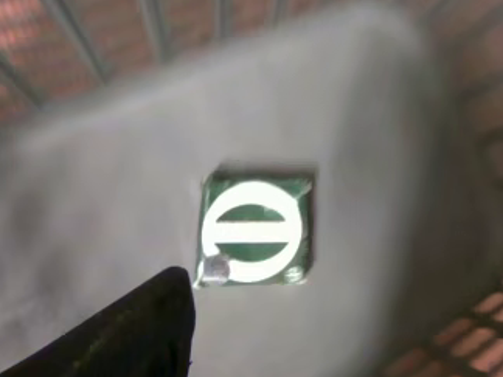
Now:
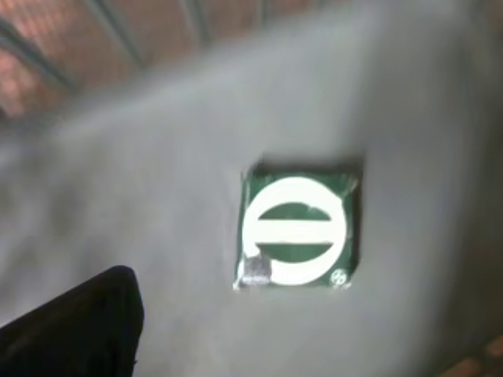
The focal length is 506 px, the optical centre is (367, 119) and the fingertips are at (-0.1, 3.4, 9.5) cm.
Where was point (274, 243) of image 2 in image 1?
[232, 243]
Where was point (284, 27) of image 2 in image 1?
[241, 44]
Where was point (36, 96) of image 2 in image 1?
out of view
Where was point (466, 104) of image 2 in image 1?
[411, 113]
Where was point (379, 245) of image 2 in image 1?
[333, 244]
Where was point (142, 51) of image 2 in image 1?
[105, 66]
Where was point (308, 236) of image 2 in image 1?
[264, 236]
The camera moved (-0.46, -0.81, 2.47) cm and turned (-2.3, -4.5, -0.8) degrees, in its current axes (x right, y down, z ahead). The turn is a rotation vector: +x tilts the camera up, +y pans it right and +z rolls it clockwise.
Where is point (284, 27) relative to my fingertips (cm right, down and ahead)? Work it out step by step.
In image 1: (241, 44)
Lens distortion: small
Corrected for the turn = (241, 44) rotated by (2.3, 4.5, 0.8) degrees = (283, 23)
Parallax in y = 23 - 27 = -4 px, too small to triangulate
Estimated depth ≈ 31.0 cm
Right of the camera = (x - centre x) · depth / focal length = (284 - 367) · 31.0 / 506 = -5.1 cm
Down from the camera = (y - centre y) · depth / focal length = (27 - 119) · 31.0 / 506 = -5.6 cm
Offset = (right, down, depth) - fingertips = (-5.1, -5.6, 31.0) - (-0.1, 3.4, 9.5) = (-5.0, -9.0, 21.5) cm
Would the fingertips close on that exact spot? no
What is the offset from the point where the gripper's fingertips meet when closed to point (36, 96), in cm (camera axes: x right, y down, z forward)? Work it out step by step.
In image 1: out of view, so can't triangulate
Estimated depth ≈ 25.1 cm
Right of the camera ≈ -16.6 cm
Down from the camera ≈ -1.1 cm
Offset = (right, down, depth) - fingertips = (-16.6, -1.1, 25.1) - (-0.1, 3.4, 9.5) = (-16.5, -4.5, 15.6) cm
Would the fingertips close on that exact spot? no
